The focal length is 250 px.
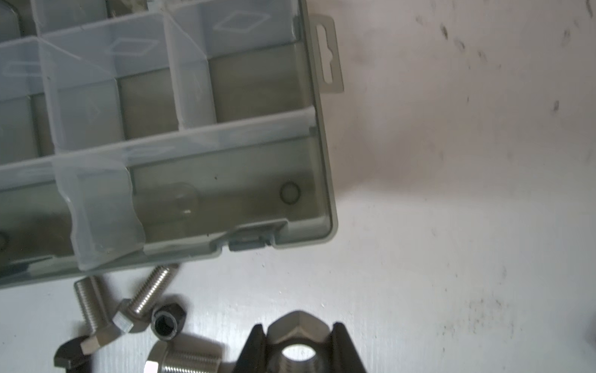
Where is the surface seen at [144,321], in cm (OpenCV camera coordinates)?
(-11.2, 9.2, 17.8)

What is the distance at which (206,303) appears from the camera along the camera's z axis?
0.628 feet

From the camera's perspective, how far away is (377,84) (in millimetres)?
189

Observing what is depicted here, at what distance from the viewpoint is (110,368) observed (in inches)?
7.64

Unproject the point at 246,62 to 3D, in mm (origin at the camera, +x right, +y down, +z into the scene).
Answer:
(-38, -84, 187)

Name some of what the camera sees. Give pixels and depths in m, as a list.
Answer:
- silver nut (298, 368): 0.088 m

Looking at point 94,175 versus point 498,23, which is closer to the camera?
point 94,175

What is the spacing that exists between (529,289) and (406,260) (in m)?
0.089

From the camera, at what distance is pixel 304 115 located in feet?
0.438

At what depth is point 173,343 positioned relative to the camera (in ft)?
0.623

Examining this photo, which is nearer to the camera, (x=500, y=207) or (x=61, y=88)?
(x=61, y=88)

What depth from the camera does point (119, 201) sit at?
0.580ft

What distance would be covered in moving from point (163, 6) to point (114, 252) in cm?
14.0

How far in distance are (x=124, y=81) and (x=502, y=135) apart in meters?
0.281

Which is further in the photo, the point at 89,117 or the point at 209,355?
the point at 209,355

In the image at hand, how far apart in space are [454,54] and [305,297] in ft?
0.647

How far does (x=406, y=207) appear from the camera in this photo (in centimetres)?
18.6

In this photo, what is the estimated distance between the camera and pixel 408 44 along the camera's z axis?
0.189 meters
